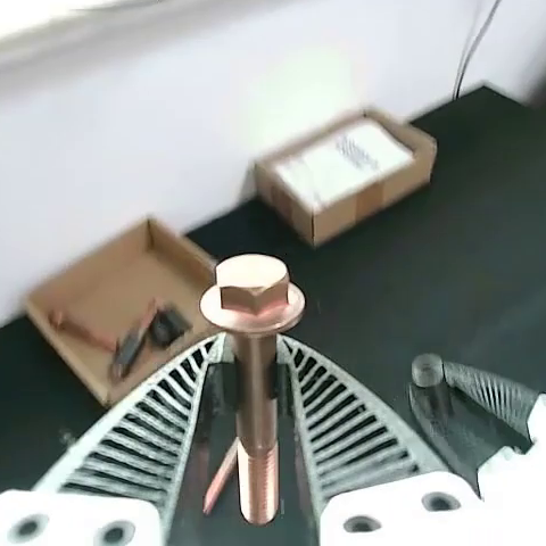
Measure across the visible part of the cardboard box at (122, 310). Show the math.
Physical size ≈ 16.0 cm
Opposite edges: (61, 355), (205, 252)
Size in pixels = √((205 - 61)² + (355 - 252)²) = 177 px
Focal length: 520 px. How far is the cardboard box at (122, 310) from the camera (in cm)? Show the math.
Distance = focal length · physical size / size in pixels = 520 · 16.0 / 177 = 47.0 cm
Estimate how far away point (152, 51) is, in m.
0.45
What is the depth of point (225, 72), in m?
0.51
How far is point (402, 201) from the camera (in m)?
0.64
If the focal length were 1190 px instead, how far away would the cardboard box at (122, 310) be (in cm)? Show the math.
Distance = focal length · physical size / size in pixels = 1190 · 16.0 / 177 = 107.6 cm
